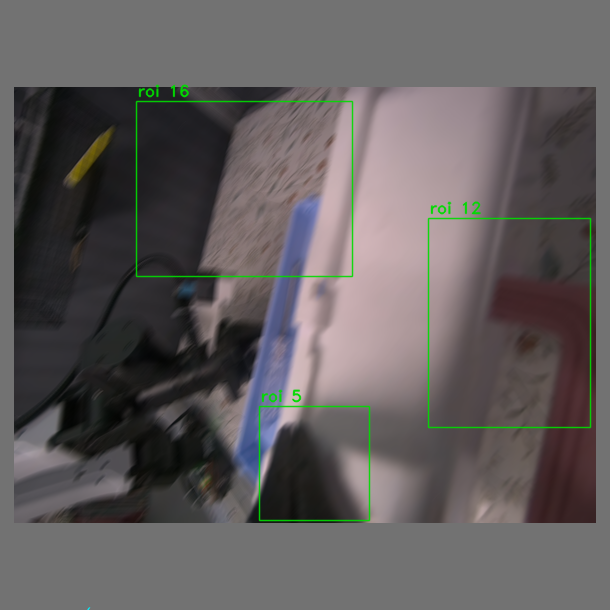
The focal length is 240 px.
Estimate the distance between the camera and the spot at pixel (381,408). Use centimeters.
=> 8.8 centimetres.
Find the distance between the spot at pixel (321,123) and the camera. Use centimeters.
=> 44.3 centimetres.
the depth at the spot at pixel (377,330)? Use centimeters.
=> 8.7 centimetres.
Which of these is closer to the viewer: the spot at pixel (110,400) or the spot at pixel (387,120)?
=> The spot at pixel (387,120).
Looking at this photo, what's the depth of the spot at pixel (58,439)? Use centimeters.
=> 26.2 centimetres.
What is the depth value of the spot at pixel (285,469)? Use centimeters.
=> 7.0 centimetres.
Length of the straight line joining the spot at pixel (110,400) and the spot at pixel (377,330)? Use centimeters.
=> 31.4 centimetres.
